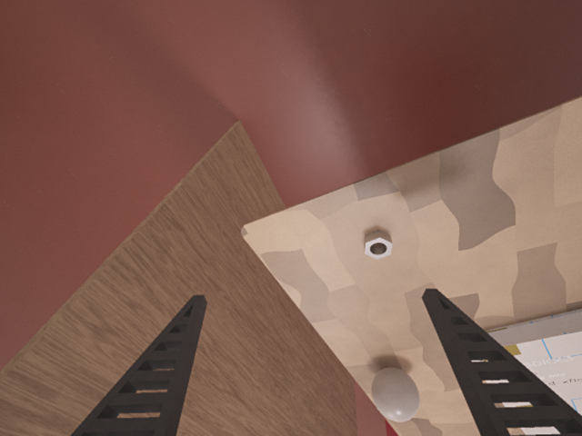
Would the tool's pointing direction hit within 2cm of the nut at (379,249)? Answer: No
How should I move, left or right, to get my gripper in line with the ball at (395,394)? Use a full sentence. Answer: With respect to the fingers, the ball at (395,394) is located on the right.
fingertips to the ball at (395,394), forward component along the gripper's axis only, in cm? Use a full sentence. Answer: Ignoring sideways offset, the ball at (395,394) is ahead of the fingertips along the tool axis by 1.0cm.
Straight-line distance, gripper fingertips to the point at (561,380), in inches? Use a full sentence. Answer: Measured at the fingertips, my distance to the point at (561,380) is 9.7in.
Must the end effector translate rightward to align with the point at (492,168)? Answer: Yes
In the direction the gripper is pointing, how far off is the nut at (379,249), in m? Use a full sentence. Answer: The approach depth from the fingertips to the nut at (379,249) is about 0.050m.
